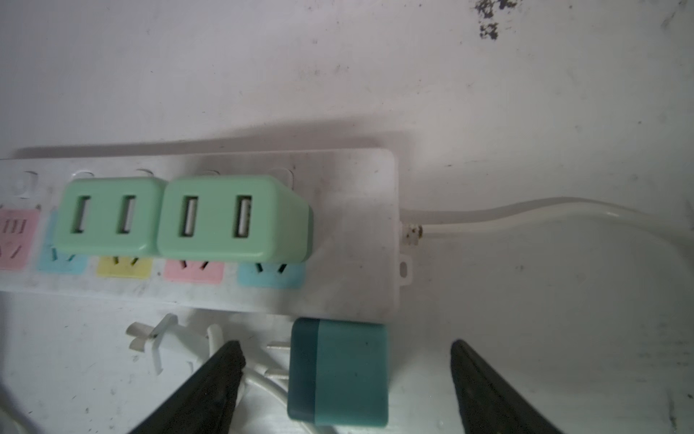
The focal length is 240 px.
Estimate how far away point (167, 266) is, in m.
0.127
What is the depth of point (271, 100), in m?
0.172
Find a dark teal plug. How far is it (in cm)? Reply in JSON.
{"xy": [338, 359], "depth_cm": 11.0}
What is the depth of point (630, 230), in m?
0.124
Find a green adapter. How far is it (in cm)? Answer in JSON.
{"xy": [230, 219], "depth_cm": 7.5}
